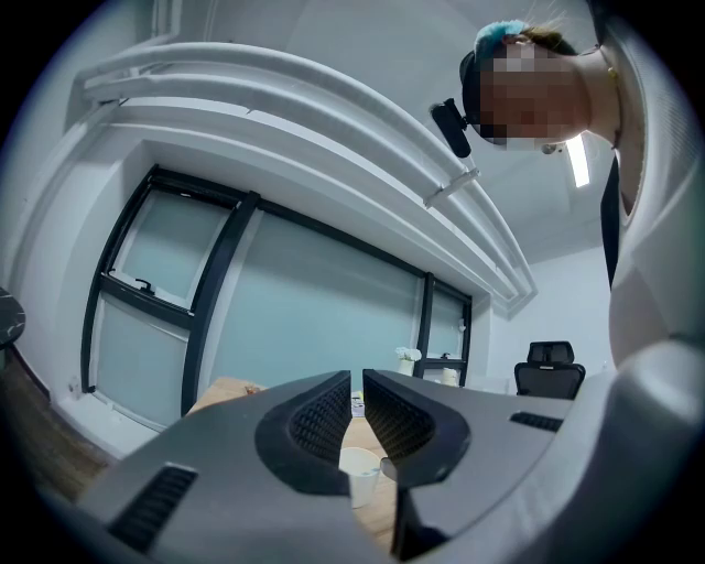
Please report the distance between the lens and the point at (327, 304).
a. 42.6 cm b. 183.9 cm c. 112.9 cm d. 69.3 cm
c.
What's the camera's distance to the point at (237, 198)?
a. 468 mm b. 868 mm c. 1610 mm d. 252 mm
b.
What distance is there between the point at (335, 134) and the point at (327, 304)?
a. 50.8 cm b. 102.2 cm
b.
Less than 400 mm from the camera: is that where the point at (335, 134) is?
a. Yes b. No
b.
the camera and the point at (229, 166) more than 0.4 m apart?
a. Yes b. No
a.
